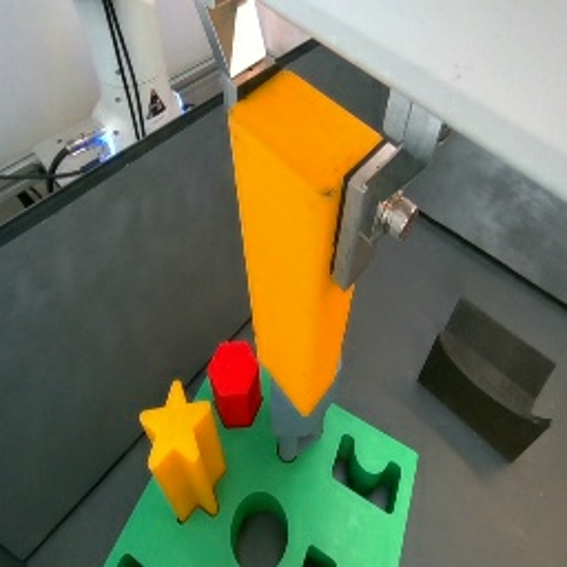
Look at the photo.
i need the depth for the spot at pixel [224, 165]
18.5 inches.

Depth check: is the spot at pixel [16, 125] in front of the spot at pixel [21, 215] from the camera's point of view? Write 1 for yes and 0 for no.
0

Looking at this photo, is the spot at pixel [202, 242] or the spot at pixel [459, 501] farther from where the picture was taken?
The spot at pixel [202, 242].

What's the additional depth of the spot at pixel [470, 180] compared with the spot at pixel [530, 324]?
2.9 inches.

